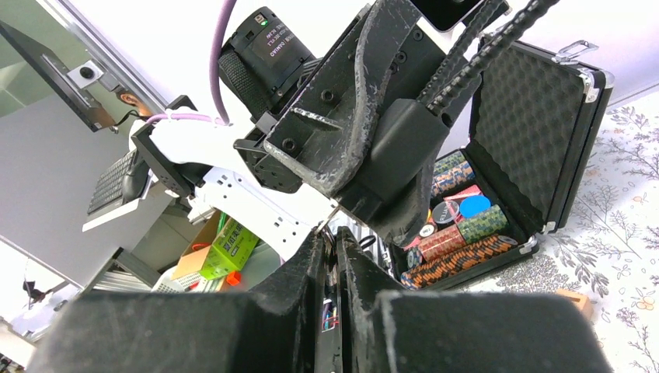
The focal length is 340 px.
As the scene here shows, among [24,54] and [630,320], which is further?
[24,54]

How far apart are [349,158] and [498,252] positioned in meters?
0.439

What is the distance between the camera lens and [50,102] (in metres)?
2.104

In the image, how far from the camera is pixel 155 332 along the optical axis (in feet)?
0.105

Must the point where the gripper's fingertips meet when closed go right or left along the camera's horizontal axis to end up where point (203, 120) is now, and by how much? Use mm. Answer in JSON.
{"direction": "left", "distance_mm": 156}

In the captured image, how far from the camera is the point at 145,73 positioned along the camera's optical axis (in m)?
0.706

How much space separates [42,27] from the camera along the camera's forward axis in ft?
6.928

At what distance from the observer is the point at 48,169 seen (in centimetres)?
193.3

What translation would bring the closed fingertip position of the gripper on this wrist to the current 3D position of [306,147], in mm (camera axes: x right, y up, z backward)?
(-11, 38, -4)

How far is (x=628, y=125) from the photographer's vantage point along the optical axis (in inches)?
20.73

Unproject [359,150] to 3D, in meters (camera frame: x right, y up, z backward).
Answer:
(0.008, 0.012, -0.100)

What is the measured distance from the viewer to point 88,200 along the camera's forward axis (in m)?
2.056

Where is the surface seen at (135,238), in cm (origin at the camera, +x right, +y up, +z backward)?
(-132.8, -32.2, -224.8)

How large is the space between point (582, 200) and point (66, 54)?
9.311ft

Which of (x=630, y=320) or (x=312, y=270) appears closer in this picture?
(x=312, y=270)

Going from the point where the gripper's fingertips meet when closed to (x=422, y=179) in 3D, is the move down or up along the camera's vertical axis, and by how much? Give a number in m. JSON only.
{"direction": "up", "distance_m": 0.022}

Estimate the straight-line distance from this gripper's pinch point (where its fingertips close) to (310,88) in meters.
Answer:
0.069

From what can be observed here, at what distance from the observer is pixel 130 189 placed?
2.247ft

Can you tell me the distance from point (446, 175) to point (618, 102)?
32.5 cm

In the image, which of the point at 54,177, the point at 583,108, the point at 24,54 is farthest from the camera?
the point at 54,177

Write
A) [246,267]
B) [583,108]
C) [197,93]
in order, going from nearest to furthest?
[583,108], [197,93], [246,267]

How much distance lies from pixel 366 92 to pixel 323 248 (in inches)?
2.29

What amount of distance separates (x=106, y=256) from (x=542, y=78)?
2.385m

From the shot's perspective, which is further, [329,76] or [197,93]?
[197,93]

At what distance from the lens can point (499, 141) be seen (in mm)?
569

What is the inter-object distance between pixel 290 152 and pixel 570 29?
652 mm

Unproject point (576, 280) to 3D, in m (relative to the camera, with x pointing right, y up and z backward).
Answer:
(0.300, -0.111, -0.409)
